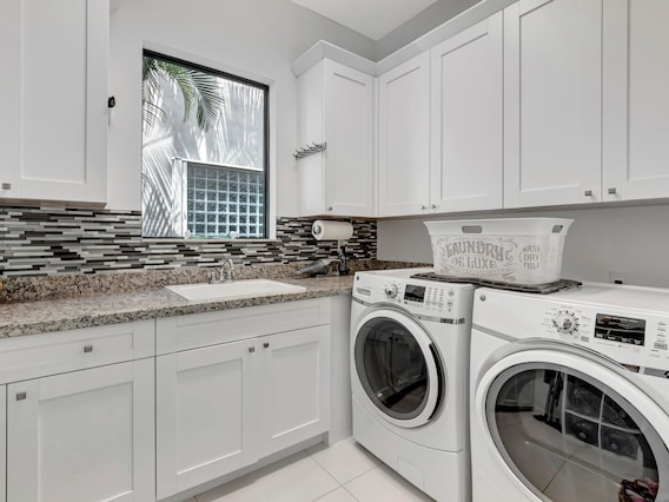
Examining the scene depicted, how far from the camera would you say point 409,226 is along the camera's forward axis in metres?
2.60

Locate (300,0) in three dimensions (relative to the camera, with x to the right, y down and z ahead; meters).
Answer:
(-0.24, -1.74, 2.36)

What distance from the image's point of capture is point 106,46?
139cm

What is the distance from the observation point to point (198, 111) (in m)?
2.19

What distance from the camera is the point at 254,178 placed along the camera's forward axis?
2.39 m

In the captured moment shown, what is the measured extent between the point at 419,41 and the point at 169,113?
5.24ft

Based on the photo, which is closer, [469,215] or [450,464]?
[450,464]

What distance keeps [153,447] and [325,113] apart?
6.49 feet

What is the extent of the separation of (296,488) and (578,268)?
176 cm

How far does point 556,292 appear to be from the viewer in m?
1.27

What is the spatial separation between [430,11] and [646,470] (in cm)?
275

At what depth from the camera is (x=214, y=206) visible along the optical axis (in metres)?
2.25

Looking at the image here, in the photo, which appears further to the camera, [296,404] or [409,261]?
[409,261]

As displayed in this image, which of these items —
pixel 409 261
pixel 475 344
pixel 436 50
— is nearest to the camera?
pixel 475 344

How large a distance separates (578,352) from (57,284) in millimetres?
2093

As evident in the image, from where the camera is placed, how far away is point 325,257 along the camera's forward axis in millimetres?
2577

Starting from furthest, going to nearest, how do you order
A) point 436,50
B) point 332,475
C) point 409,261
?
point 409,261 > point 436,50 > point 332,475

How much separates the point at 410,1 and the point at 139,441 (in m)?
2.98

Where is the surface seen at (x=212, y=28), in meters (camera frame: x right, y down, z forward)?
(-0.75, -1.36, 2.06)

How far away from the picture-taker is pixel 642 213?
62.0 inches

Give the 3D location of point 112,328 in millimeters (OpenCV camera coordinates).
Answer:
(-816, 283, 1227)

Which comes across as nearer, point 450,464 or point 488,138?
point 450,464

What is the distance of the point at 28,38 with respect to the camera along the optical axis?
125 centimetres
